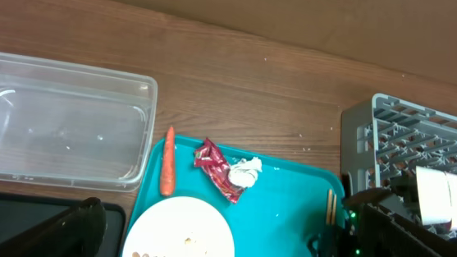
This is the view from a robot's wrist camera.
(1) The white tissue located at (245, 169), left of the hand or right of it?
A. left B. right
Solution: B
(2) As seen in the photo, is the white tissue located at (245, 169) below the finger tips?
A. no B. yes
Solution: A
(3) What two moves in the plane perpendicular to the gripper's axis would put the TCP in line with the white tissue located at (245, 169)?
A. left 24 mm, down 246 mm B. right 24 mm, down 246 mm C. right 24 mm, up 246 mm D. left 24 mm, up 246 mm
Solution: B
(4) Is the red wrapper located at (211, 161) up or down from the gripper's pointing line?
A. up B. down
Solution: B
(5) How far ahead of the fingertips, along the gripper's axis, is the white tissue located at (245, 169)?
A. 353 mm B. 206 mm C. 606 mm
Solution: A
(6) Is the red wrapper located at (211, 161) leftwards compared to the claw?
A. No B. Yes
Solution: B
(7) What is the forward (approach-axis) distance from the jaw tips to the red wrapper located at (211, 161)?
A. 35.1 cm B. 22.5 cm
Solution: A
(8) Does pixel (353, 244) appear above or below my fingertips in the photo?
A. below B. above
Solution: A
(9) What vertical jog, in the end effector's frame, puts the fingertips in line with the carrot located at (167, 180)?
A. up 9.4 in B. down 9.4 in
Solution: B
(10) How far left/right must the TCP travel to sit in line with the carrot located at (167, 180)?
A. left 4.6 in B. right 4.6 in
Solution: A
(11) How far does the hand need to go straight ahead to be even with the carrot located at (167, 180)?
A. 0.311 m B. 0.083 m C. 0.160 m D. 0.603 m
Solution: A
